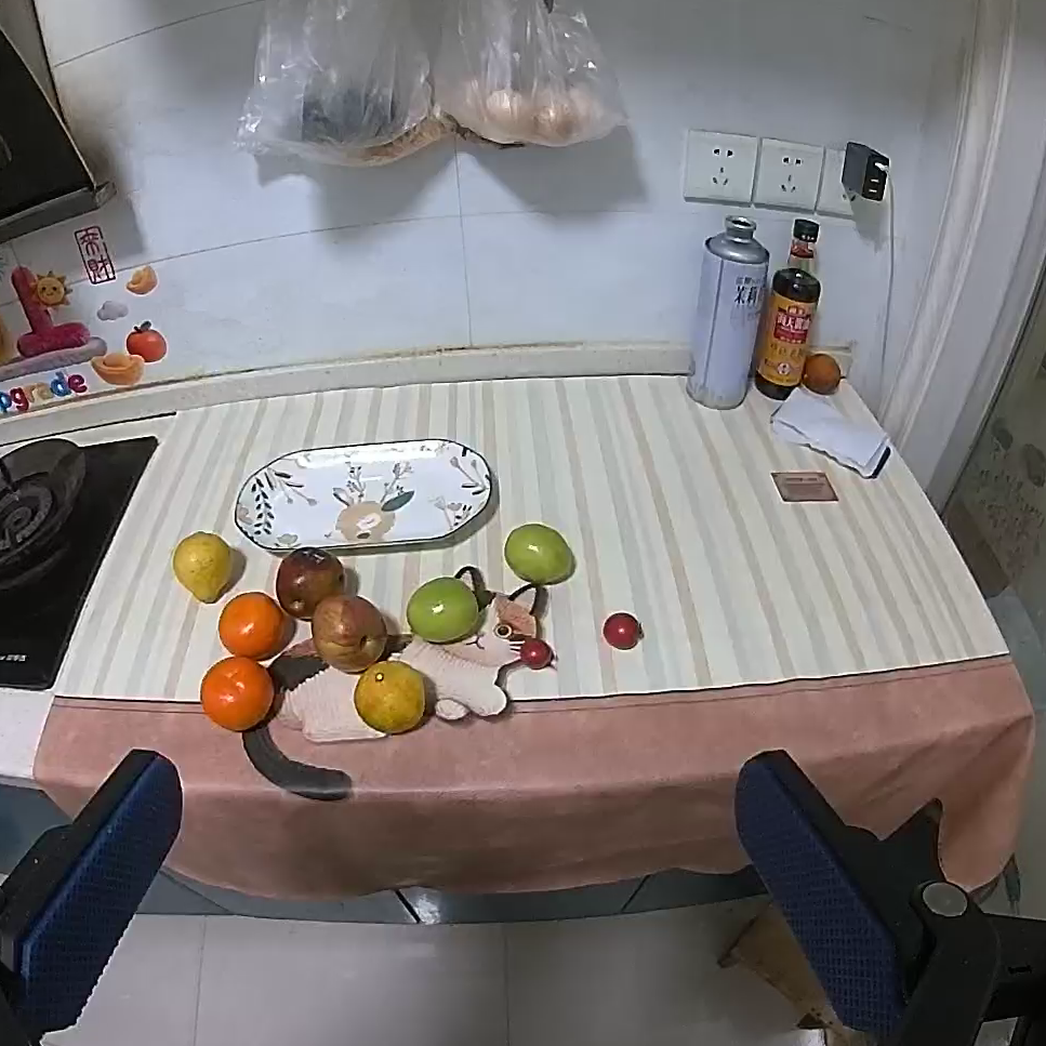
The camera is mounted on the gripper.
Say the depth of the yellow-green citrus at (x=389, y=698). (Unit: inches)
20.7 inches.
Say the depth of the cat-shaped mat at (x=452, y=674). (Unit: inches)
23.2 inches.
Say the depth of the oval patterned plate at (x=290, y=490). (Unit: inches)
29.8 inches.
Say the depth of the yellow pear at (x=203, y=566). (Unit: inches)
25.0 inches.
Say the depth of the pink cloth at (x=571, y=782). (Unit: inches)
20.1 inches.
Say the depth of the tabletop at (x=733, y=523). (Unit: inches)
26.8 inches.
